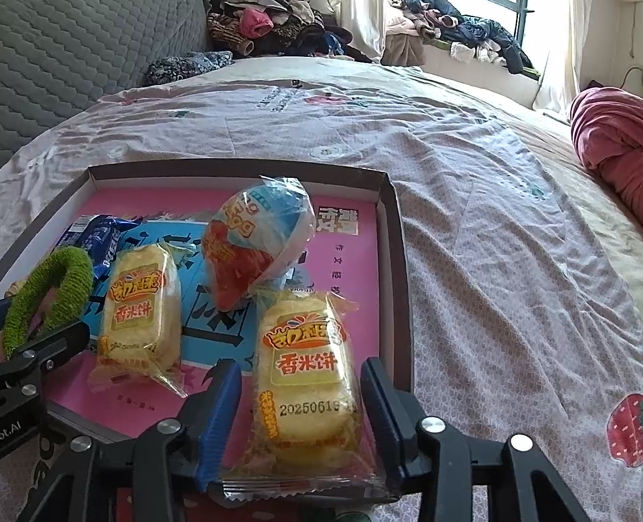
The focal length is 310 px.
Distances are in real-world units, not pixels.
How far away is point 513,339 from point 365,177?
0.540 ft

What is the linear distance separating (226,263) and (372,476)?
11.8cm

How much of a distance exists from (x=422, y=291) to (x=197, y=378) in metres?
0.143

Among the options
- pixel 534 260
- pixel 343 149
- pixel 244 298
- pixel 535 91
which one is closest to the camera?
pixel 244 298

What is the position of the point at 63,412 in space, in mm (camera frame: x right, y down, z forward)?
(-140, 80, 109)

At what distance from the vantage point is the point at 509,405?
0.132 metres

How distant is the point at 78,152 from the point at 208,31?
1301mm

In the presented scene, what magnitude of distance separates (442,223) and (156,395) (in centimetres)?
23.8

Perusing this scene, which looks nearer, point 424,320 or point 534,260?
point 424,320

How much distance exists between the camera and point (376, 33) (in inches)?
68.37

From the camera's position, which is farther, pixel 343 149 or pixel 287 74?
pixel 287 74

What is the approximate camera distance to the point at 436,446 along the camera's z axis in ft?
0.213

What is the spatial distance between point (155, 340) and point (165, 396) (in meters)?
0.031

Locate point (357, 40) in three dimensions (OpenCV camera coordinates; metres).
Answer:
(0.263, -1.500, 1.701)

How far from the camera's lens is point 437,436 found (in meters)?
0.067

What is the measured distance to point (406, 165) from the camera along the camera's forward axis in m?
0.310

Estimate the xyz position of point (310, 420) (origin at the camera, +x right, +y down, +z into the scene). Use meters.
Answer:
(-0.003, 0.053, 0.093)

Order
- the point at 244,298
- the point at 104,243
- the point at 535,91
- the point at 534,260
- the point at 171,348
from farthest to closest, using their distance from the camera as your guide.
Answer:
the point at 535,91, the point at 534,260, the point at 104,243, the point at 244,298, the point at 171,348

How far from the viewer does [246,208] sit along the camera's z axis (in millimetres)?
153

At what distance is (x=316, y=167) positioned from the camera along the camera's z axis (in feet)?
0.808

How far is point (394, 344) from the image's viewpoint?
5.73 inches

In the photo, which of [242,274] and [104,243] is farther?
[104,243]

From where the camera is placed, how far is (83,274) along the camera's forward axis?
0.475 ft
